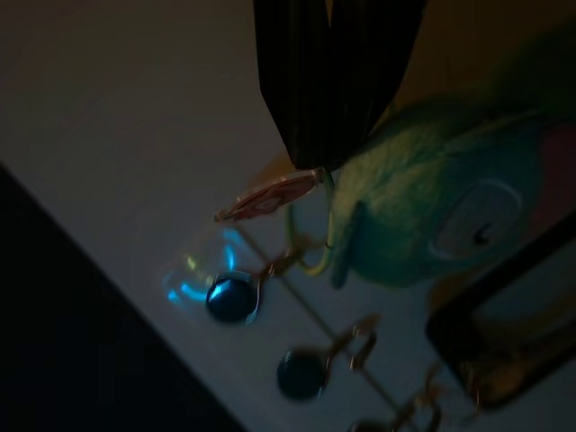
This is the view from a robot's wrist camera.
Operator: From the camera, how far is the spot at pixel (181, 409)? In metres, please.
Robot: 0.176 metres
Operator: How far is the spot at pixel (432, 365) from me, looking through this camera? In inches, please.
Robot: 6.5 inches
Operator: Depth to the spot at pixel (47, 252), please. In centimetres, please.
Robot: 16.7 centimetres
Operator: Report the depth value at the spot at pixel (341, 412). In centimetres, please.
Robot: 17.2 centimetres
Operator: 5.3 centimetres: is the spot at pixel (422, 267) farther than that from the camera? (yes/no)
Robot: yes
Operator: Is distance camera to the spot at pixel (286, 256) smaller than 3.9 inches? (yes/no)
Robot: no
